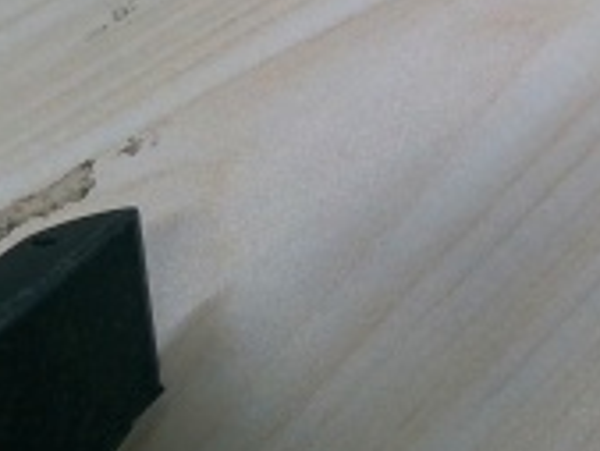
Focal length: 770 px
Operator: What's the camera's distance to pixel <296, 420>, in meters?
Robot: 0.099 m
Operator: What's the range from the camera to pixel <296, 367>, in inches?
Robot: 4.0 in
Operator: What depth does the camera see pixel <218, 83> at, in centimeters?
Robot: 12.2 cm
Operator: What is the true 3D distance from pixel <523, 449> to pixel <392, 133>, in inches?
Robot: 1.9 in
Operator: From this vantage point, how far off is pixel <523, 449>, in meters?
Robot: 0.092 m
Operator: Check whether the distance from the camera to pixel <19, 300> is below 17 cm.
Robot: Yes
